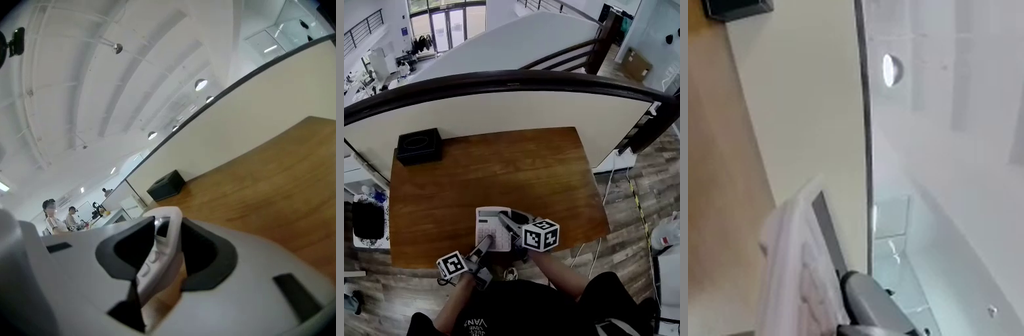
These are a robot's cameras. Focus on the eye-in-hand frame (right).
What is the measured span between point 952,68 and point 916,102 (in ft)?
3.763

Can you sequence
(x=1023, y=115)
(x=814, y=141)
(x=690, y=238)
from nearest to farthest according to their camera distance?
(x=690, y=238) → (x=814, y=141) → (x=1023, y=115)

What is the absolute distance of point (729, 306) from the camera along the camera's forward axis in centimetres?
24.6

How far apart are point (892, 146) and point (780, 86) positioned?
381.9 centimetres

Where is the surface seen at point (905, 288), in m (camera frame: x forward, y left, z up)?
(3.921, -0.908, -2.065)

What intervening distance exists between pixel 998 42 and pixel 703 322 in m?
4.049

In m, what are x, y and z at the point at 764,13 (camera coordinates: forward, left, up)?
(0.433, 0.168, 0.311)

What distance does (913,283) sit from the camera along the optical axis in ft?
13.047

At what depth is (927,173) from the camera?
346.9 cm

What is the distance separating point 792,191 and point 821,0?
44.2 centimetres

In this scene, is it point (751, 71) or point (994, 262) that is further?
point (994, 262)

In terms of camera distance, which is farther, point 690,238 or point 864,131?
point 864,131

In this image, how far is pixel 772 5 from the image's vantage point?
417 millimetres

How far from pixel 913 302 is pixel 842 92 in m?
4.094

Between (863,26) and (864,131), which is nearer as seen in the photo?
(863,26)

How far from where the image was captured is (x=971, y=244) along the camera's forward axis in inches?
91.41

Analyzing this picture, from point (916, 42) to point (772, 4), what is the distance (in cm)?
478.4

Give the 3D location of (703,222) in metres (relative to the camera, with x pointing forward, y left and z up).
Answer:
(0.235, 0.170, -0.057)

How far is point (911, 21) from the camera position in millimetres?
4418

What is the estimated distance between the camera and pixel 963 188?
10.155 feet

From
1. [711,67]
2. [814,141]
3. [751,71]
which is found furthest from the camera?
[814,141]

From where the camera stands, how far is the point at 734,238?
31.2 cm

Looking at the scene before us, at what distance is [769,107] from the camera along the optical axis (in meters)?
0.517
